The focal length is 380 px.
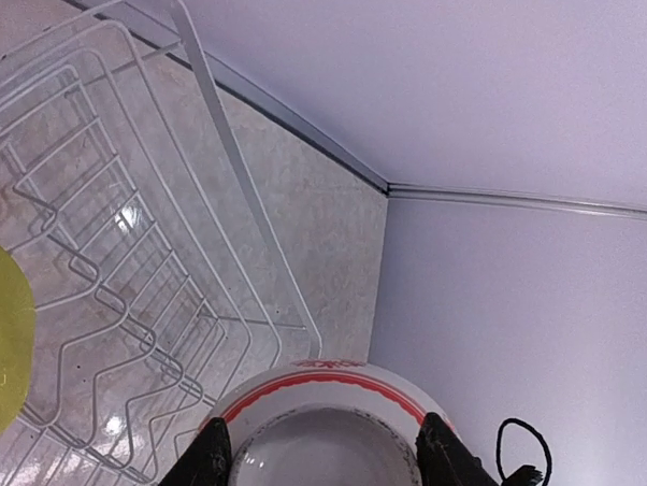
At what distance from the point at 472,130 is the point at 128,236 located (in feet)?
1.40

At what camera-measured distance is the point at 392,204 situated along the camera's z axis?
3.108 ft

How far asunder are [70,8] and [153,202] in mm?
169

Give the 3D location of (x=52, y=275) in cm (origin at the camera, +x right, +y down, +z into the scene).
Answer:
(-18.2, 2.2, 21.0)

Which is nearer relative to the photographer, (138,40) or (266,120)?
(138,40)

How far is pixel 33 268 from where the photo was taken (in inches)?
7.74

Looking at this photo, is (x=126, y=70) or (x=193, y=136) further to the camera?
(x=193, y=136)

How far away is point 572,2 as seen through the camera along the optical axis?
182 mm

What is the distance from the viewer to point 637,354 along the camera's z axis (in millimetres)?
648

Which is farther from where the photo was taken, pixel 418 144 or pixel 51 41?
pixel 418 144

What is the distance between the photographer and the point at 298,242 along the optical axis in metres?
0.51

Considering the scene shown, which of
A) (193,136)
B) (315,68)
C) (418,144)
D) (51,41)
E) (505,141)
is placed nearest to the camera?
(51,41)

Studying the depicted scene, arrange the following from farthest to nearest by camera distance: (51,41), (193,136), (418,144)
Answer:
(418,144), (193,136), (51,41)

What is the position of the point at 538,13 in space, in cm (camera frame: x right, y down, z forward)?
(15.4, -16.4, 20.6)

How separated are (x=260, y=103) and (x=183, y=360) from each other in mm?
286

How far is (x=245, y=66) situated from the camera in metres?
0.36

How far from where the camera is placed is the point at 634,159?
0.41 m

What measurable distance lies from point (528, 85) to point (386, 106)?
6.93 inches

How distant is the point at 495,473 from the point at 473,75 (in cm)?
90.0

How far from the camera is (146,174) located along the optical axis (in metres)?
0.28

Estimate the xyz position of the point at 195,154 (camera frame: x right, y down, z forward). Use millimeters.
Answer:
(-116, -80, 324)

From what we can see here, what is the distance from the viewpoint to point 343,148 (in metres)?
0.63

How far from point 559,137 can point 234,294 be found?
1.469 ft
